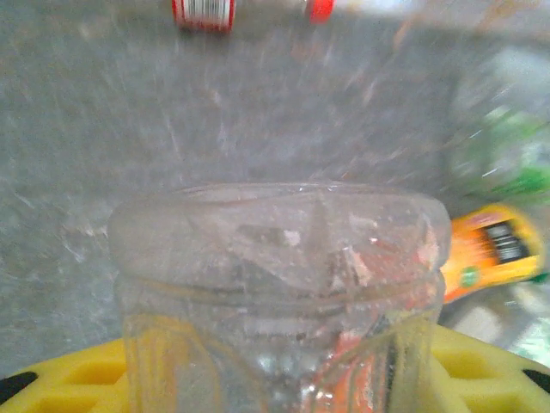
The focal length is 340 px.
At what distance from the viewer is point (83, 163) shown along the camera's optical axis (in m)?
0.255

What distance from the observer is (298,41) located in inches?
12.03

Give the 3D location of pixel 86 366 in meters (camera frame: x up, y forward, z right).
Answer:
(-0.033, 0.070, -0.038)

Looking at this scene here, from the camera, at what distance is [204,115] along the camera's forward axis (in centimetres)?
27.8

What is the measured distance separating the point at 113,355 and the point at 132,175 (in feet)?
0.687

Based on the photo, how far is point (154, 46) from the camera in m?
0.281

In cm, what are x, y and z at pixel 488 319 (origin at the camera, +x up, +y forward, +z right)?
(-9.8, 29.3, 19.1)

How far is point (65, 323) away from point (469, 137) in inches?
13.76

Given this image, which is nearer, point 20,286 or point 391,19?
point 20,286

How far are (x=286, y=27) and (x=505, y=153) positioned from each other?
8.34 inches

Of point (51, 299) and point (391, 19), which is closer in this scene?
point (51, 299)

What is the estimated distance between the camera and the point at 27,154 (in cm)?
25.0

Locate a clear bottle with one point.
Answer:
(275, 249)

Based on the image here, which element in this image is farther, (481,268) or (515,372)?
(481,268)

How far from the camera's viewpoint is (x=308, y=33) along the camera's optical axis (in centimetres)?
30.9

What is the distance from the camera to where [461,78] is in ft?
1.068

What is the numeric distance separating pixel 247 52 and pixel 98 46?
122mm

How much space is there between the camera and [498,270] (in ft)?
0.783
